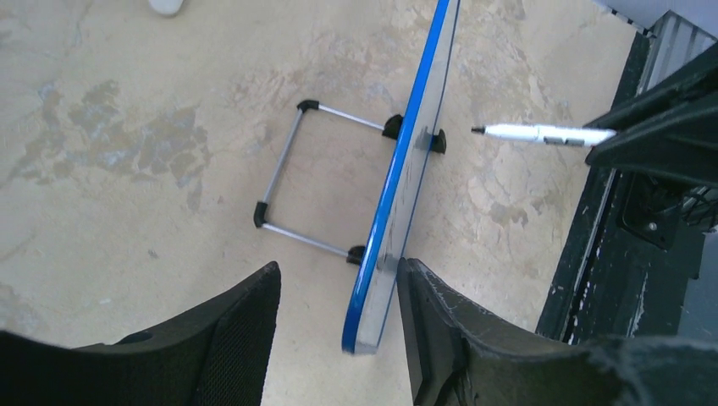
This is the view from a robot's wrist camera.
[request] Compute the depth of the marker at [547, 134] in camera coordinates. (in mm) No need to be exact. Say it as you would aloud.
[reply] one hundred ninety-three millimetres
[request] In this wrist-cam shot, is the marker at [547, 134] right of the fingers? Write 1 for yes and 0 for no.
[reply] 1
